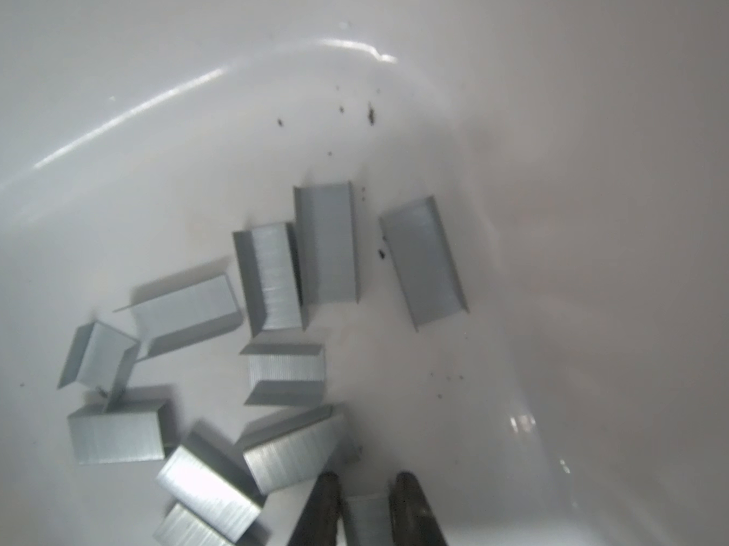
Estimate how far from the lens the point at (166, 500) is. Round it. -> 10 cm
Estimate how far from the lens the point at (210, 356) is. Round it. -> 9 cm
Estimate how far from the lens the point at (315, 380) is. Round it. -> 9 cm
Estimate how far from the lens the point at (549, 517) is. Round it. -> 9 cm
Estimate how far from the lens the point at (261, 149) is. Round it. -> 8 cm
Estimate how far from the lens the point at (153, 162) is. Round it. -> 9 cm
